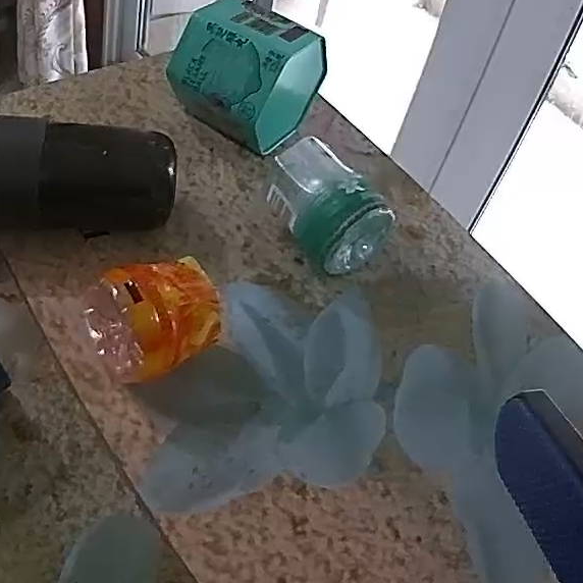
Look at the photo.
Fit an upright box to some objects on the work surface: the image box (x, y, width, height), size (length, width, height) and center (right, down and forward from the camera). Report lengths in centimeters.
1. orange plastic bottle: [85, 257, 137, 126]; [6.5, 5.3, 6.6]; [-7.3, 2.5, 33.5] cm
2. clear jar with green lid: [267, 137, 128, 138]; [8.7, 5.0, 6.4]; [1.6, -5.0, 42.0] cm

